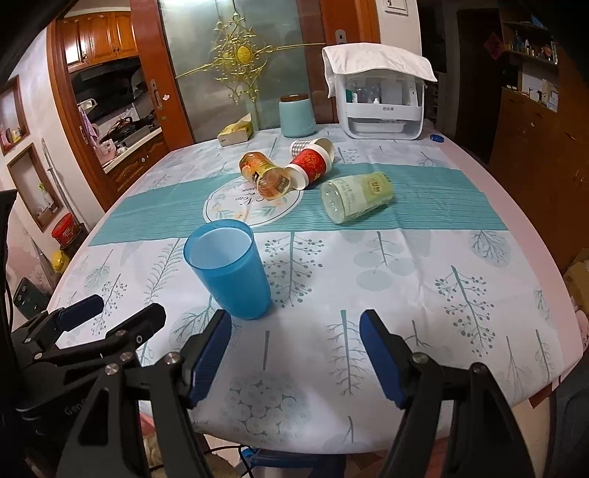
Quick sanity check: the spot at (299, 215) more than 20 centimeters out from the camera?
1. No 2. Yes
2
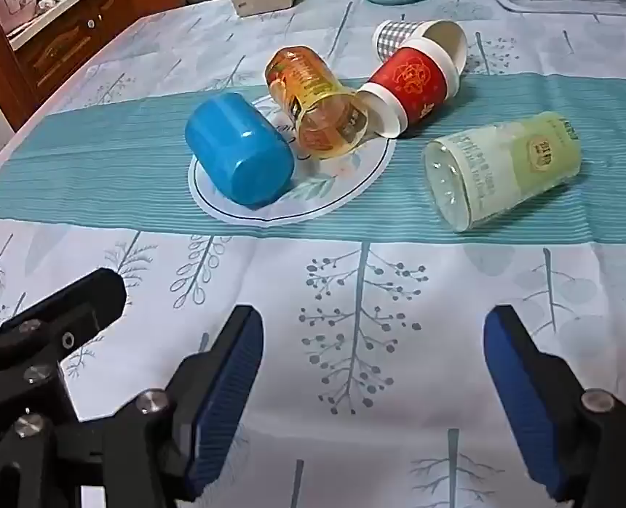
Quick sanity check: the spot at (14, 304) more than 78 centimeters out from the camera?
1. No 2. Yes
1
